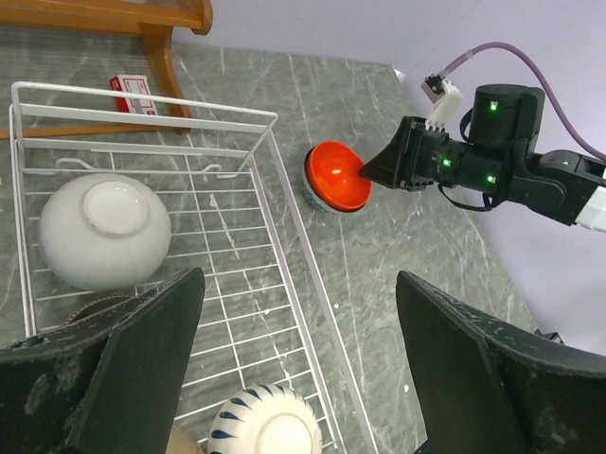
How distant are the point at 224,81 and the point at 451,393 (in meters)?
0.609

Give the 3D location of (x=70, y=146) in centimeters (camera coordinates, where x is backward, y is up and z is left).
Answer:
(-38.8, 8.8, 24.4)

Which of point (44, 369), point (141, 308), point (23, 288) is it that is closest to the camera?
point (44, 369)

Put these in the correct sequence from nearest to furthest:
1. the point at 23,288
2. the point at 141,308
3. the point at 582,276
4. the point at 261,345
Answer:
the point at 141,308 < the point at 23,288 < the point at 261,345 < the point at 582,276

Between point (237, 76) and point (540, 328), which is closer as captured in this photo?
point (237, 76)

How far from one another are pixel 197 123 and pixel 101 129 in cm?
12.4

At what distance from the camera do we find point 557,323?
80.4cm

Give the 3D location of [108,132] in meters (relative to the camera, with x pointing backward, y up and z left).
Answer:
(-0.466, 0.123, 0.245)

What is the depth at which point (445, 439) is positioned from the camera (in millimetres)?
102

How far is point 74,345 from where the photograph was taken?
0.246ft

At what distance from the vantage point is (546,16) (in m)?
0.706

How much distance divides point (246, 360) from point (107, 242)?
217 mm

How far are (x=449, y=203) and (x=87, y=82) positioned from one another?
27.41 inches

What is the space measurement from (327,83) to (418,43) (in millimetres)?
290

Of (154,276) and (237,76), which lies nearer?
(154,276)

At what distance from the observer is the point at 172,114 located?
51.2cm

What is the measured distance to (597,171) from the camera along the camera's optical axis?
1.288ft

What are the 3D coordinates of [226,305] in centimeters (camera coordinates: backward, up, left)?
(-45.6, -9.3, 9.2)

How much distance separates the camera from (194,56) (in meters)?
0.597

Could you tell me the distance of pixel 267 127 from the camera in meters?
0.463

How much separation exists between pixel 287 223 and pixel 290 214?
0.059 feet

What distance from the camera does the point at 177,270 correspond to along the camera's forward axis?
44.0cm

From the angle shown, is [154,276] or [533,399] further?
[154,276]
